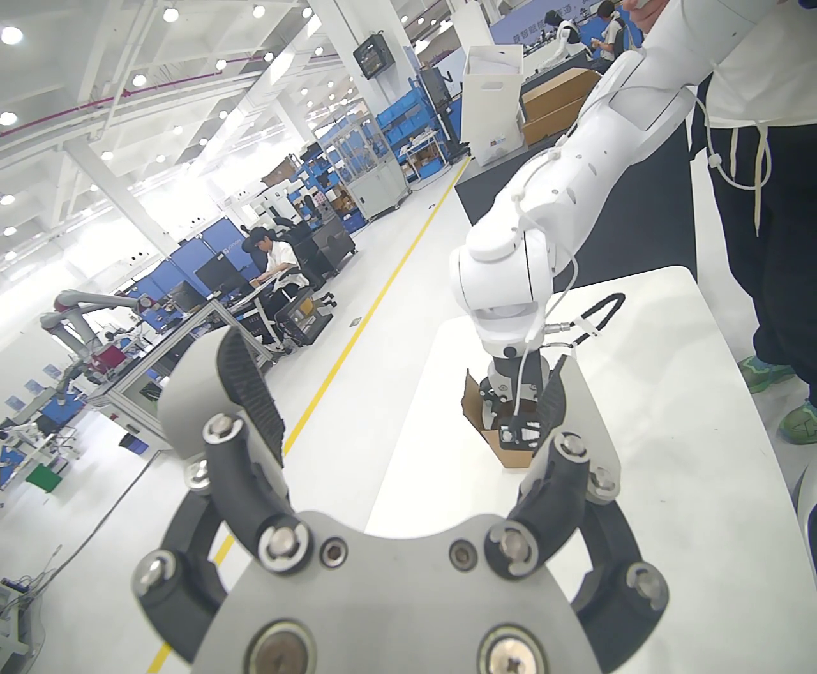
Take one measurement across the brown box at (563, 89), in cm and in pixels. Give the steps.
True size ≈ 23.5 cm
Opposite edges: (524, 107), (598, 74)
Size in the image = √((598 - 524)² + (107 - 74)²) = 81 px
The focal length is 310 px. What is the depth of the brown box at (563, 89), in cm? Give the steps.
Distance from the camera = focal length × true size / size in the image = 310 × 23.5 / 81 = 89.9 cm
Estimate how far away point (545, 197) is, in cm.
29.7
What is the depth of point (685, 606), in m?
0.28
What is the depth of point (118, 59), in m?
4.24
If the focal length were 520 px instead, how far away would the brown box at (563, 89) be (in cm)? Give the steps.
Distance from the camera = focal length × true size / size in the image = 520 × 23.5 / 81 = 150.9 cm
